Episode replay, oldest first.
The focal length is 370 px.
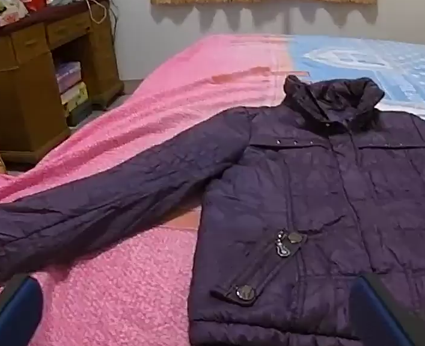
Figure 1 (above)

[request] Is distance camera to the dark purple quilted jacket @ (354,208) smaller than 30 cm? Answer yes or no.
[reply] no
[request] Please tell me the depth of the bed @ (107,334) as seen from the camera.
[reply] 28.3 cm
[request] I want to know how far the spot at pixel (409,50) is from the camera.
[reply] 125.3 cm
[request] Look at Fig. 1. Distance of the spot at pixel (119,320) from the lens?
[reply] 29.6 cm
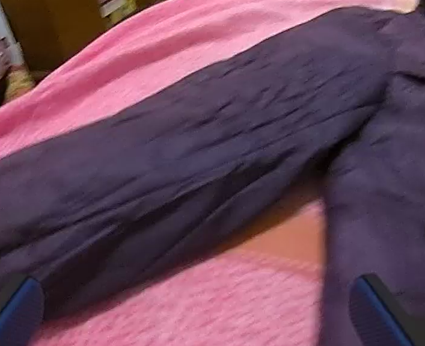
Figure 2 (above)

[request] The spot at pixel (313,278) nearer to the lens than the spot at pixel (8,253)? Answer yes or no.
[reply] no
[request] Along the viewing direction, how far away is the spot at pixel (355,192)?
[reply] 16.0 cm
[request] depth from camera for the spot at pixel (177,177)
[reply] 15.2 cm
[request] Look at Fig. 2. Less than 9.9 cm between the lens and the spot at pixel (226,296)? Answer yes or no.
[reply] no
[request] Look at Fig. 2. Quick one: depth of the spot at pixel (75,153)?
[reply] 15.8 cm
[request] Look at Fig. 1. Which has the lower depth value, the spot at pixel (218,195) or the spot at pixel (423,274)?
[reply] the spot at pixel (423,274)
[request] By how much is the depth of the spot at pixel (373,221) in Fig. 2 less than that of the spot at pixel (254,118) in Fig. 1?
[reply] 40.7 cm
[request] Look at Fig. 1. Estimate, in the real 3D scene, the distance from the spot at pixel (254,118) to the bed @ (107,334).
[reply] 37.9 cm
